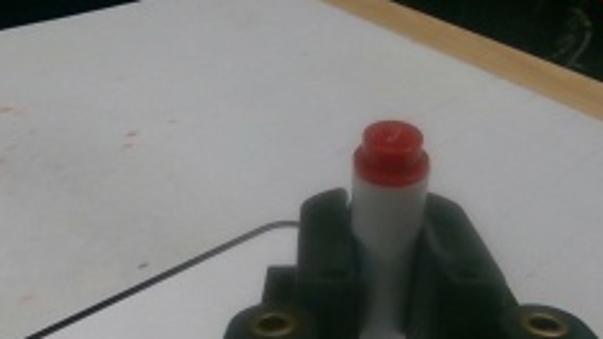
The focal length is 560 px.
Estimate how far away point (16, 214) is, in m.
0.249
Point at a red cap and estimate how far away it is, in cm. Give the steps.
Position in the image: (388, 155)
Edges: (391, 121), (391, 186)
Apparent size = 186 − 121 = 65 px
Actual size ≈ 1.0 cm
Depth = focal length × actual size ÷ apparent size = 560 × 1.0 ÷ 65 = 8.6 cm
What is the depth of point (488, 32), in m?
1.484
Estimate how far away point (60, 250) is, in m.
0.232
